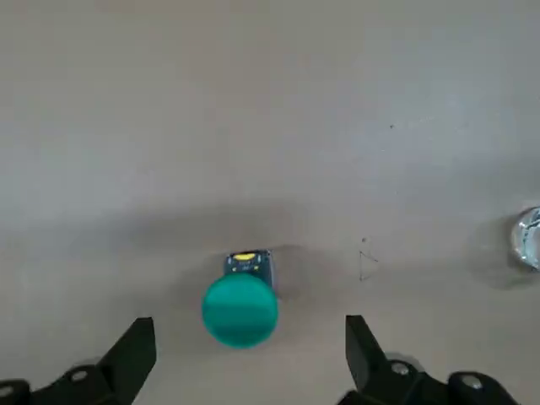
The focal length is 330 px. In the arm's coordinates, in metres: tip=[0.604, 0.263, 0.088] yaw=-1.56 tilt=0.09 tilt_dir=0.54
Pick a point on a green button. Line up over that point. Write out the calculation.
Green button: pixel (240, 309)
Spot straight below the gripper: (255, 311)
Error right in the image ≈ -0.008 m
Error up in the image ≈ 0.001 m
Image right, in the arm's axes = (cos(yaw), sin(yaw)) = (cos(-1.56), sin(-1.56)) = (0.011, -1.000)
Image up, in the arm's axes = (-sin(yaw), cos(yaw)) = (1.000, 0.011)
Move = error right × image right + error up × image up = -0.008 × (0.011, -1.000) + 0.001 × (1.000, 0.011) = (0.001, 0.008) m
New position = tip + move = (0.604, 0.263) + (0.001, 0.008) = (0.605, 0.271) m
Length of the move = √(0.001² + 0.008²) = 0.008 m
Lined up before the move (within 0.02 m)? 0.008 < 0.02, so yes
